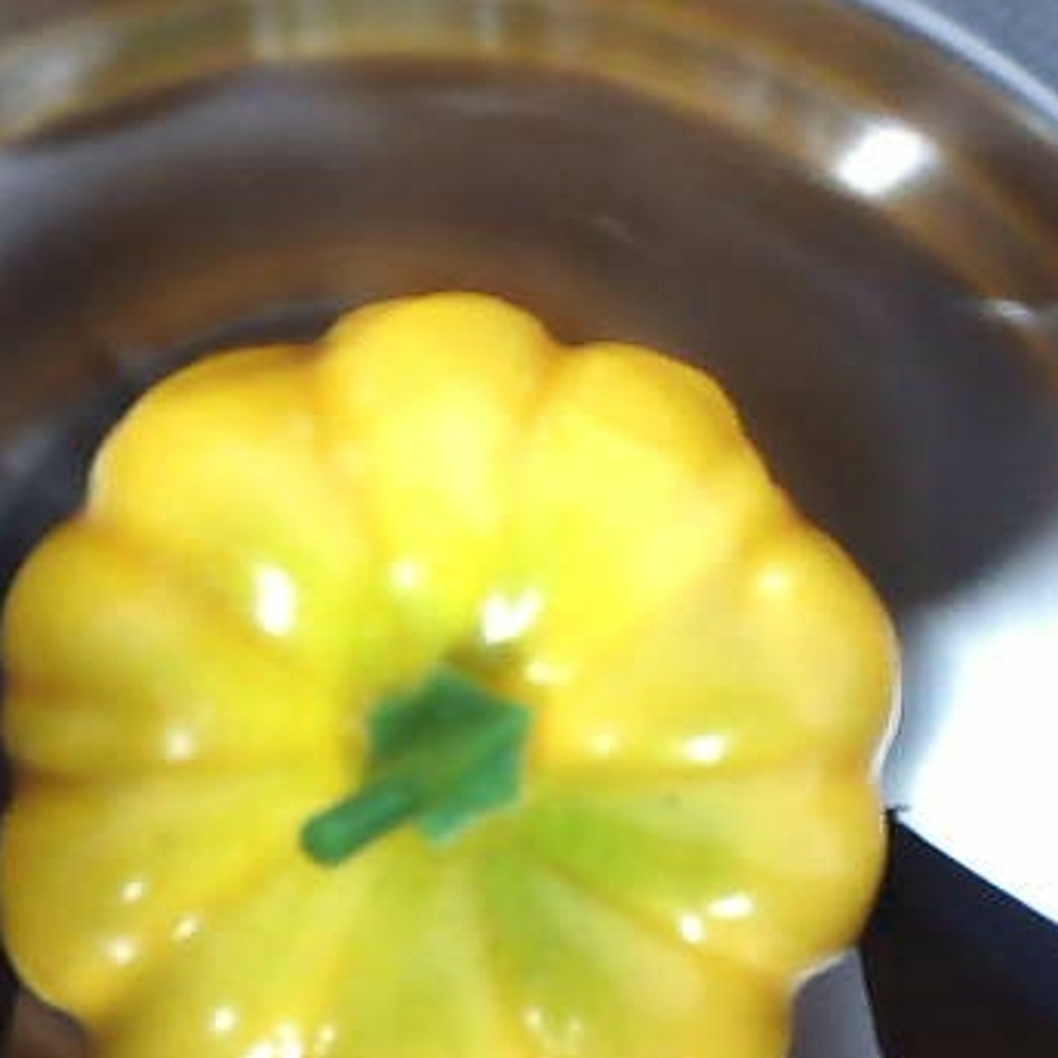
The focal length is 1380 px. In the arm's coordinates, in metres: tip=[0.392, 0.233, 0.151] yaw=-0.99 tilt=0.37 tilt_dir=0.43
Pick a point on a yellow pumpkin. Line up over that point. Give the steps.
Yellow pumpkin: at (416, 724)
Where the gripper would land: (447, 866)
Gap right in the image ≈ -0.004 m
Gap up in the image ≈ 0.017 m
Image right, in the arm's axes = (cos(yaw), sin(yaw)) = (cos(-0.99), sin(-0.99)) = (0.549, -0.836)
Image up, in the arm's axes = (-sin(yaw), cos(yaw)) = (0.836, 0.549)
Move = gap right × image right + gap up × image up = -0.004 × (0.549, -0.836) + 0.017 × (0.836, 0.549) = (0.012, 0.013) m
Goal = tip + move = (0.392, 0.233) + (0.012, 0.013) = (0.404, 0.246) m
Distance to move = √(0.012² + 0.013²) = 0.018 m
Lined up to begin with (within 0.02 m)? 0.018 < 0.02, so yes
